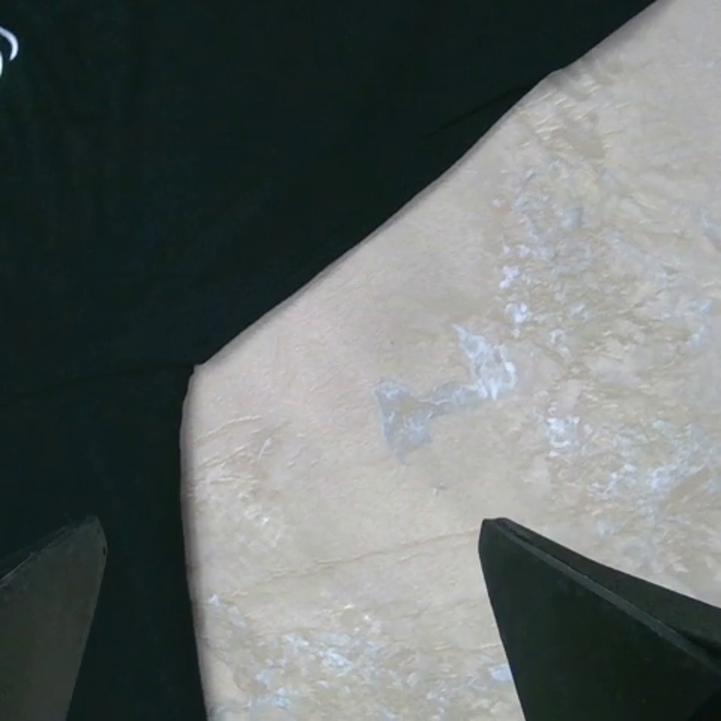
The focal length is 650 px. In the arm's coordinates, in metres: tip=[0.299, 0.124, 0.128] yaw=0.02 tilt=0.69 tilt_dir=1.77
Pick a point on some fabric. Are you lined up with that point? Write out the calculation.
Fabric: pixel (146, 153)
Where the gripper would land, going straight down: (334, 439)
Offset right in the image ≈ -0.074 m
Offset up in the image ≈ 0.114 m
Image right, in the arm's axes = (cos(yaw), sin(yaw)) = (cos(0.02), sin(0.02)) = (1.000, 0.020)
Image up, in the arm's axes = (-sin(yaw), cos(yaw)) = (-0.020, 1.000)
Move = offset right × image right + offset up × image up = -0.074 × (1.000, 0.020) + 0.114 × (-0.020, 1.000) = (-0.076, 0.113) m
New position = tip + move = (0.299, 0.124) + (-0.076, 0.113) = (0.223, 0.237) m
Distance to move = √((-0.076)² + 0.113²) = 0.136 m
Lined up (within 0.02 m)? 0.136 ≥ 0.02, so no
